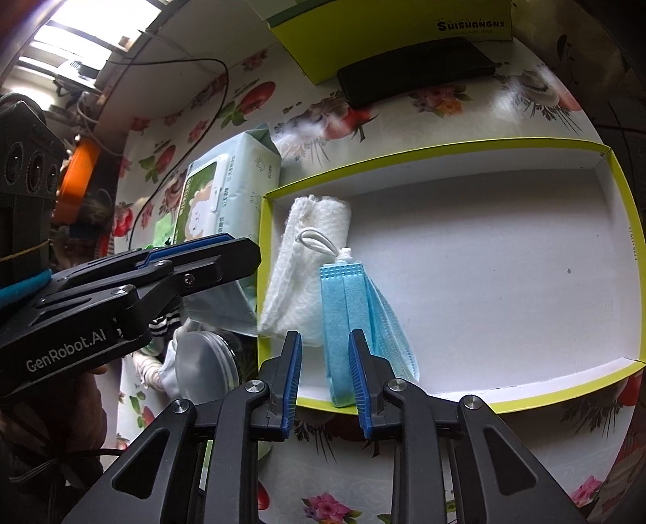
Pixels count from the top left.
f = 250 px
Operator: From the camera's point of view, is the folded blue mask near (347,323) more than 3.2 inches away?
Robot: yes
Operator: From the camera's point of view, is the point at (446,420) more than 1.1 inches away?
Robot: yes
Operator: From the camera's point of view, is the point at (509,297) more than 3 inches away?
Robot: yes
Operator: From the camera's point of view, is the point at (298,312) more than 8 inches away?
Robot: no
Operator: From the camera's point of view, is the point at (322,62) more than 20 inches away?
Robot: no
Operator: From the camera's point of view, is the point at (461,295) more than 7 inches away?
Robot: no
